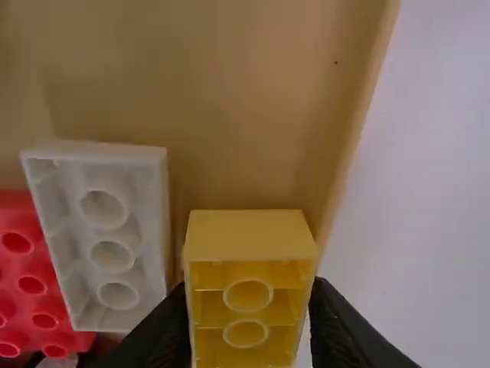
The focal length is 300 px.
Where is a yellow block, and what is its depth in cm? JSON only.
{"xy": [253, 237], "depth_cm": 7.3}
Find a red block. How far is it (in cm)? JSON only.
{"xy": [30, 264], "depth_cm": 8.6}
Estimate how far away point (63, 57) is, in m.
0.070
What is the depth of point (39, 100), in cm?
7.5
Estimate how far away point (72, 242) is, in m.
0.081
